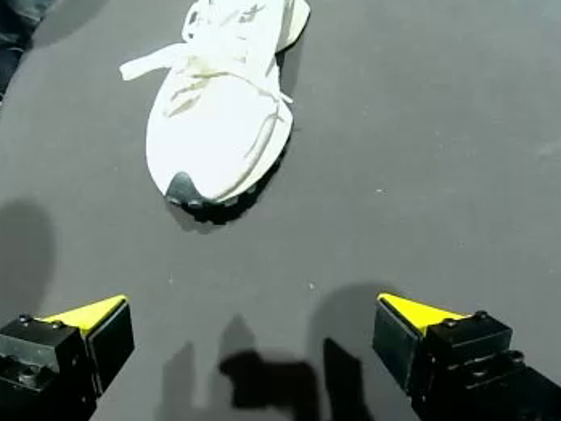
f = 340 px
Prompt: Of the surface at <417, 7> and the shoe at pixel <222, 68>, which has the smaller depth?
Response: the shoe at pixel <222, 68>

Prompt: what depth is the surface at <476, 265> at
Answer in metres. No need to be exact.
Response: 0.22 m

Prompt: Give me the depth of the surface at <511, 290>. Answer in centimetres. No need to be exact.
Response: 21 cm

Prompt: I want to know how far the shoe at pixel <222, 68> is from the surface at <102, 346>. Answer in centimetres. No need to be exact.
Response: 20 cm

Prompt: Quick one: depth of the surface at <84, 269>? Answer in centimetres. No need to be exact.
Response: 24 cm

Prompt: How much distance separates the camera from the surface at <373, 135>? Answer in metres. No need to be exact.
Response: 0.27 m

